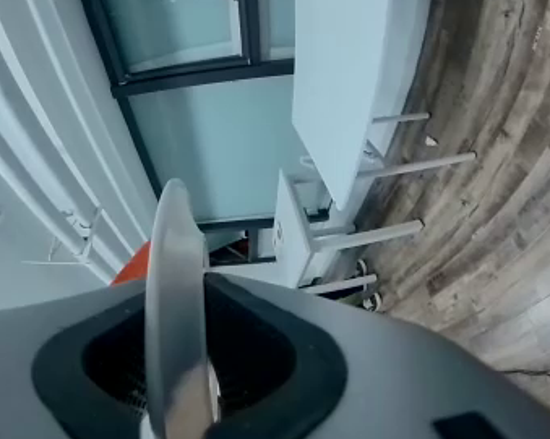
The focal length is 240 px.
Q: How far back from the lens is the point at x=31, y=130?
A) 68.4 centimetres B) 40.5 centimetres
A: A) 68.4 centimetres
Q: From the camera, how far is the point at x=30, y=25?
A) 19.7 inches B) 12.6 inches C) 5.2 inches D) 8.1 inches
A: A) 19.7 inches
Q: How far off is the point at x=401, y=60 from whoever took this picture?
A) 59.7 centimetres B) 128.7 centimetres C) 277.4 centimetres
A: B) 128.7 centimetres
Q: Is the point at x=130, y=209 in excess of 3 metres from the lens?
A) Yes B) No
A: B) No
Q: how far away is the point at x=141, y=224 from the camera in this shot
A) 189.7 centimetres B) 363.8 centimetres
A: A) 189.7 centimetres
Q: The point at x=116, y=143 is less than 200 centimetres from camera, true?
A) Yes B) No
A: A) Yes
